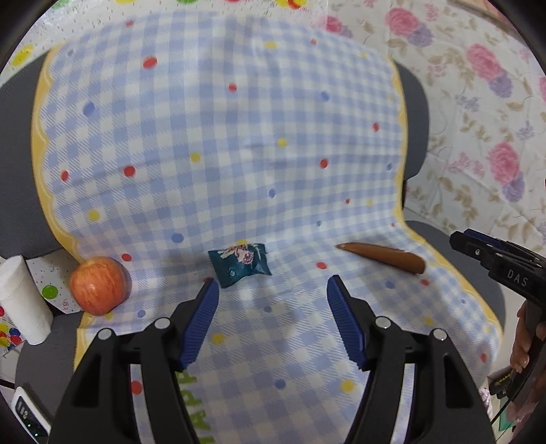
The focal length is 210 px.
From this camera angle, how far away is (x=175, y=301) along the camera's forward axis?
0.221 m

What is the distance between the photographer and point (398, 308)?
21.8cm

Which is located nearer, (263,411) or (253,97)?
(263,411)

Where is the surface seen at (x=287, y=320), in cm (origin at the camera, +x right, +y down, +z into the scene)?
(1.7, 9.6, 21.0)

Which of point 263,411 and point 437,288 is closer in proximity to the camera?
point 263,411

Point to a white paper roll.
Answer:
[20,301]

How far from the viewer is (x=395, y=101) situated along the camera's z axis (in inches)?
11.31

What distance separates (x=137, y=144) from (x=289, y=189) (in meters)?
0.199

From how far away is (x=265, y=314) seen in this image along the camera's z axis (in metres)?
0.215

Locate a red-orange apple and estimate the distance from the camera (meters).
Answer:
(99, 285), 0.171 meters

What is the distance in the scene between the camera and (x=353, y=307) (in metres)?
0.085

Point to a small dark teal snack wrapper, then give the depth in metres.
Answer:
[241,263], 0.264 metres

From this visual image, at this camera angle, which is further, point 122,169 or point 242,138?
point 242,138

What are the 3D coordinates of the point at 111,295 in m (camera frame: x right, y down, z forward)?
(-0.187, 0.076, 0.184)

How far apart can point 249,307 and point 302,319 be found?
60mm

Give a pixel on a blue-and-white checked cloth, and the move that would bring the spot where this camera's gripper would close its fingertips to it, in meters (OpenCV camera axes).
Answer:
(222, 137), offset (-0.053, -0.134, 0.073)

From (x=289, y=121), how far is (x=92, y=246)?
0.294 meters

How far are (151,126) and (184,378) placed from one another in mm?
240

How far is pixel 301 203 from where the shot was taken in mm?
304

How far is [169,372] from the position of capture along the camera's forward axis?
0.049 m

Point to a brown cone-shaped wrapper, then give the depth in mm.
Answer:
(382, 257), 290 mm

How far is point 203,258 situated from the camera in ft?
0.887
